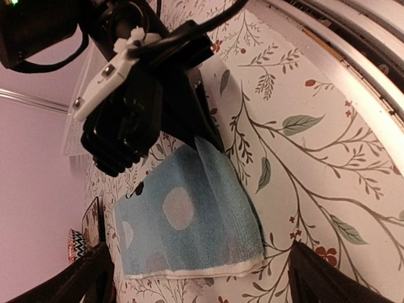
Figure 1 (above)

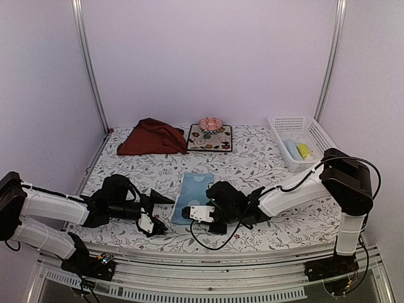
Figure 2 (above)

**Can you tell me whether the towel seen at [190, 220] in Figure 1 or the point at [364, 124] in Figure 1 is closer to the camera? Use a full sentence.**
Between the towel seen at [190, 220] in Figure 1 and the point at [364, 124] in Figure 1, the lens is nearest to the point at [364, 124] in Figure 1.

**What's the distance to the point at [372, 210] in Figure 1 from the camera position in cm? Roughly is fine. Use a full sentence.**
In camera coordinates, the point at [372, 210] in Figure 1 has a depth of 9 centimetres.

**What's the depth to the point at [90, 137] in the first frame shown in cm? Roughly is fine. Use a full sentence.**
The point at [90, 137] in the first frame shown lies at roughly 7 centimetres from the camera.

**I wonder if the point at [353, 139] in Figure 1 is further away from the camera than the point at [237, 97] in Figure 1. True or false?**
false

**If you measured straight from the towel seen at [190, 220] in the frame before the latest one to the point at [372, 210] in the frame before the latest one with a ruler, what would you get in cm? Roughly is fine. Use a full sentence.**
The actual distance between the towel seen at [190, 220] in the frame before the latest one and the point at [372, 210] in the frame before the latest one is close to 15 centimetres.

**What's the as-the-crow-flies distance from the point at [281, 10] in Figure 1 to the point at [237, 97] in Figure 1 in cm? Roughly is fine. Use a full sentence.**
As the crow flies, the point at [281, 10] in Figure 1 to the point at [237, 97] in Figure 1 is 10 centimetres.

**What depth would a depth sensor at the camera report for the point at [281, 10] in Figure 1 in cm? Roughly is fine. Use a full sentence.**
The point at [281, 10] in Figure 1 sits 17 centimetres from the camera.

